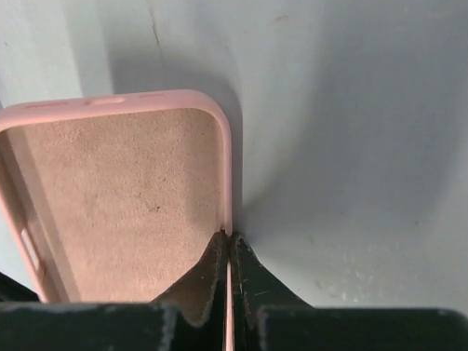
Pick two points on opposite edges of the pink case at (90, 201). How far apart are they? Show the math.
Real span ≈ 8.7 cm
Endpoints: (1, 209), (229, 189)
Span in pixels = √((229 - 1)² + (209 - 189)²) = 229 px
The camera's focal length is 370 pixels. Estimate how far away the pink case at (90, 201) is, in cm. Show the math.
Depth = focal length × real span / span in pixels = 370 × 8.7 / 229 = 14.1 cm
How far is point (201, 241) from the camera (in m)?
0.154
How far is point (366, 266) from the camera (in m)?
0.124
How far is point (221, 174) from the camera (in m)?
0.131
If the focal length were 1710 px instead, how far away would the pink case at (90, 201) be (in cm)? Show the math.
Depth = focal length × real span / span in pixels = 1710 × 8.7 / 229 = 65.0 cm
